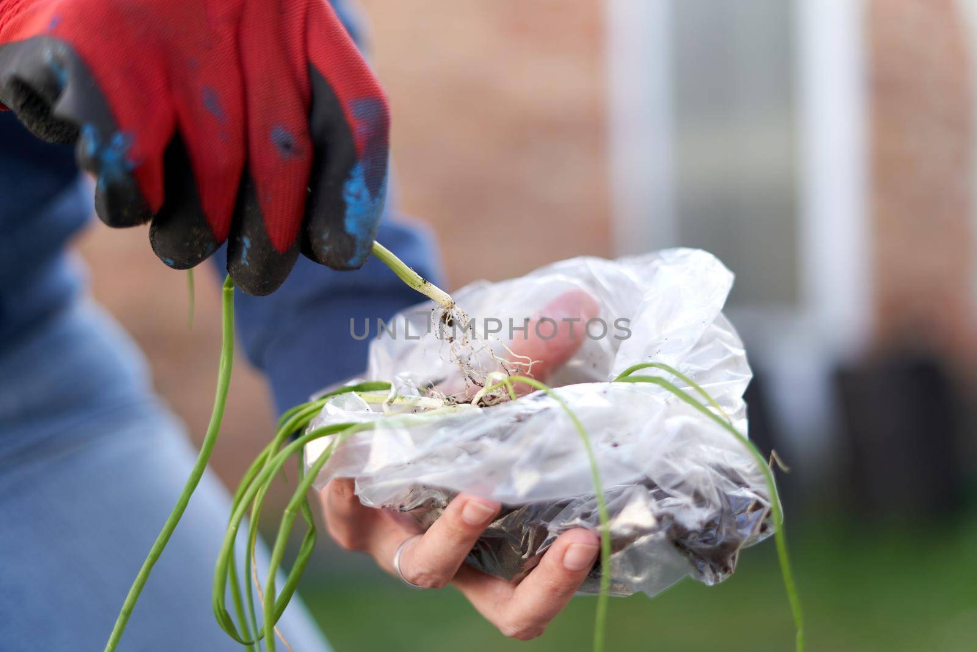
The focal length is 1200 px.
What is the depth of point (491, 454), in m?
0.398
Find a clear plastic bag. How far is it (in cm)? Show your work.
Position in the image: (544, 449)
Edge pixels: (314, 421), (744, 429)
Span in the image = sqrt((744 - 314)^2 + (429 - 421)^2) = 430 px
Actual span: about 15.0 cm
Distance = focal length * actual span / span in the image = 1200 * 15.0 / 430 = 41.9 cm
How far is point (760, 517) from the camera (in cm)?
41.6
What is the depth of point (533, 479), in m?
0.394
